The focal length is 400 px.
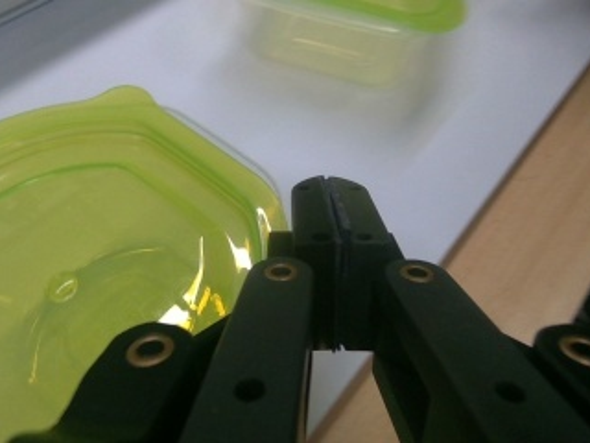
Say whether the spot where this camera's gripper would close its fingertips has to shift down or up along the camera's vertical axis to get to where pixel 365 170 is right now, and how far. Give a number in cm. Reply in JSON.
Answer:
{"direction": "up", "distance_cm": 2.6}

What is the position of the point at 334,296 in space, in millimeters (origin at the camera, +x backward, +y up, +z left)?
(-87, -16, -9)

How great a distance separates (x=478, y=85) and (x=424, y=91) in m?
0.032

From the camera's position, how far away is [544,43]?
23.7cm

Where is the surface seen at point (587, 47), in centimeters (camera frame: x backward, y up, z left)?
(-23.8, 10.5, -17.7)

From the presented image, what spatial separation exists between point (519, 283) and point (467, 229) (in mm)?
30

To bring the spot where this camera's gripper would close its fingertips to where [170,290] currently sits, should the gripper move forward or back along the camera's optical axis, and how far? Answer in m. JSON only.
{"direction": "forward", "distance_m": 0.033}

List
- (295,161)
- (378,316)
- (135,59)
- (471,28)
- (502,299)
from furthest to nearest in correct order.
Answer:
(471,28) > (135,59) > (295,161) > (502,299) > (378,316)

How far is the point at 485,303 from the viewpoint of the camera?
0.160 meters

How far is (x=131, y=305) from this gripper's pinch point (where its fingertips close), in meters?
0.079

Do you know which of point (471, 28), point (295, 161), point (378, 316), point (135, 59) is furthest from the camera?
point (471, 28)

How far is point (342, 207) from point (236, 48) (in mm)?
152

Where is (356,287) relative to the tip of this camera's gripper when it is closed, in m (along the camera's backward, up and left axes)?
(0.025, -0.012, -0.002)

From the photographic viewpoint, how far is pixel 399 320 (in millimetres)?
70

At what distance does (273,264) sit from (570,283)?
5.84 inches

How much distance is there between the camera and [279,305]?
0.227ft

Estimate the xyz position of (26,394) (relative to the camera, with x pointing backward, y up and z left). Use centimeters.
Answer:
(-11.7, -5.1, 7.9)

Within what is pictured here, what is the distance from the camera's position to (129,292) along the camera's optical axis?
14.3cm

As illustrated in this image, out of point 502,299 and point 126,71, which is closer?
point 502,299

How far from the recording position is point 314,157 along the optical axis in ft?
0.617

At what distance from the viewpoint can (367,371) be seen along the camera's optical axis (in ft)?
0.470

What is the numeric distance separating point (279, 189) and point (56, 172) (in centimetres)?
9.6

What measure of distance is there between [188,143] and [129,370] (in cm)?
13.6

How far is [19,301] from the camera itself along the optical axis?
0.136 meters

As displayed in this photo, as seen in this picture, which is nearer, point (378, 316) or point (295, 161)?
point (378, 316)

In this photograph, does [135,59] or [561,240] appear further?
[135,59]

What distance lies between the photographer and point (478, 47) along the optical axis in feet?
0.759
